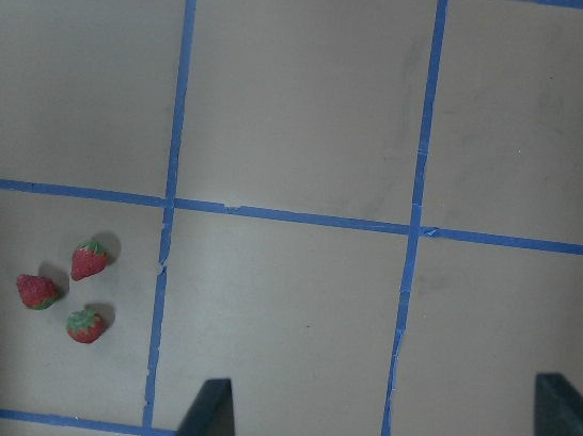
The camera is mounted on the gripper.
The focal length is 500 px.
Is the gripper currently to the right of the strawberry at (x=38, y=292), so that it must move left? (Y/N)
=> Y.
How much reach is still needed along the approach axis to get level with the strawberry at (x=38, y=292)?
=> Approx. 30.2 cm.
